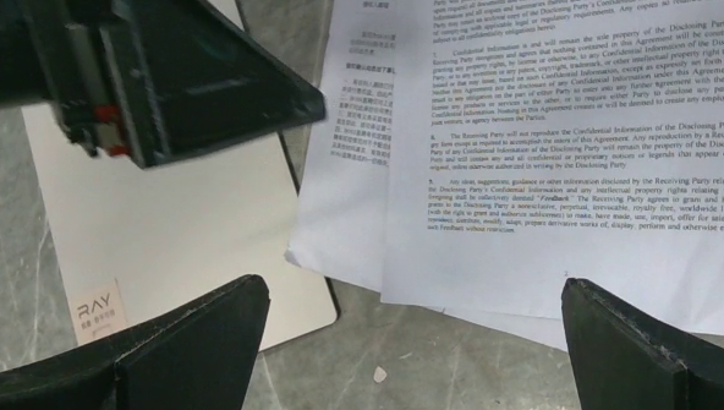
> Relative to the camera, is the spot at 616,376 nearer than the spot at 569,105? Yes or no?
yes
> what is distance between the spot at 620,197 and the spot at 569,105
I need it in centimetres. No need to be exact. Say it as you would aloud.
five centimetres
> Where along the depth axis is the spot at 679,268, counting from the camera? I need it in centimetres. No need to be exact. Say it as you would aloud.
twenty-three centimetres
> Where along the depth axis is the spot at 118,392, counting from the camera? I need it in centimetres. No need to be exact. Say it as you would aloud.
nine centimetres
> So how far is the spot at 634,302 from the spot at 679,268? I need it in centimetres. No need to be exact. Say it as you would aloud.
three centimetres
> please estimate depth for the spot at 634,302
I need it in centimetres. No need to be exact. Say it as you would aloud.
twenty-five centimetres
